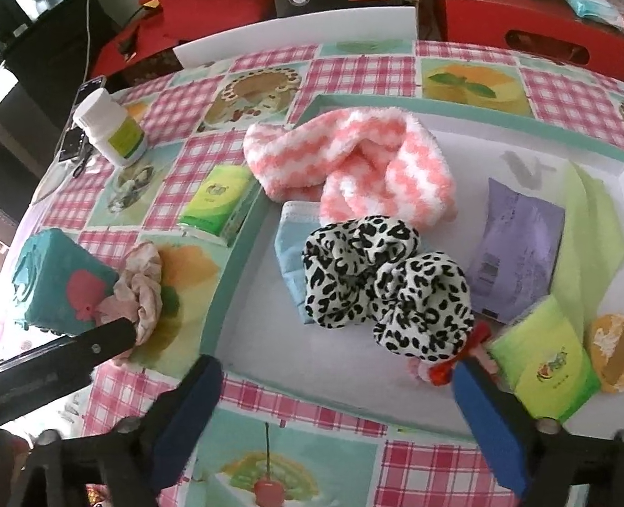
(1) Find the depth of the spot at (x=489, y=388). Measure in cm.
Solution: It's 8.0 cm away.
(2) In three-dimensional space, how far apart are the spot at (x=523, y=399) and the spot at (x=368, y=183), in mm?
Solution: My estimate is 153 mm.
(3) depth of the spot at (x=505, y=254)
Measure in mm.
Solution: Estimated at 163 mm.
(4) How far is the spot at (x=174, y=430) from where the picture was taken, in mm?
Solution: It's roughly 72 mm from the lens.
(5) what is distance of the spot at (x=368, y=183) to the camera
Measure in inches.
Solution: Approximately 7.7 in.
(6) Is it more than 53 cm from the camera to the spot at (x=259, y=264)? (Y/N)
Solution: N
